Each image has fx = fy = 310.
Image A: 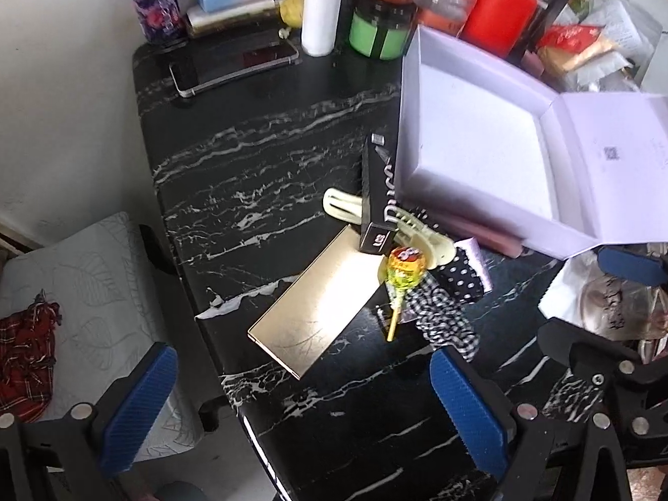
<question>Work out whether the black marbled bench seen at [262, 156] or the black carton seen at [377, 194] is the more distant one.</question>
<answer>Probably the black marbled bench.</answer>
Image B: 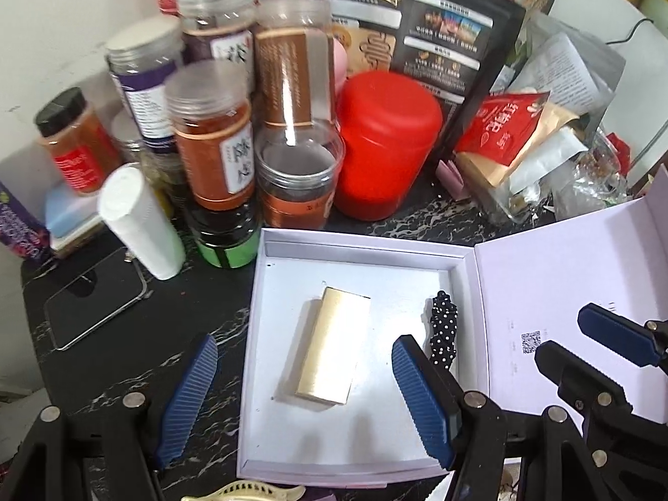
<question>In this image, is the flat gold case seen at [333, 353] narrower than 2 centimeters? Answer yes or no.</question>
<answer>No</answer>
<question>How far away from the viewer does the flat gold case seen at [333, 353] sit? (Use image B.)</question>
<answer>Somewhere near 25.6 centimeters.</answer>
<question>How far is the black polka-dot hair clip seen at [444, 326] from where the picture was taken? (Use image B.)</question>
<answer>Roughly 28.6 centimeters from the viewpoint.</answer>
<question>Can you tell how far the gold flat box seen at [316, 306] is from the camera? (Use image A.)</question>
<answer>I'd say 19.4 centimeters.</answer>
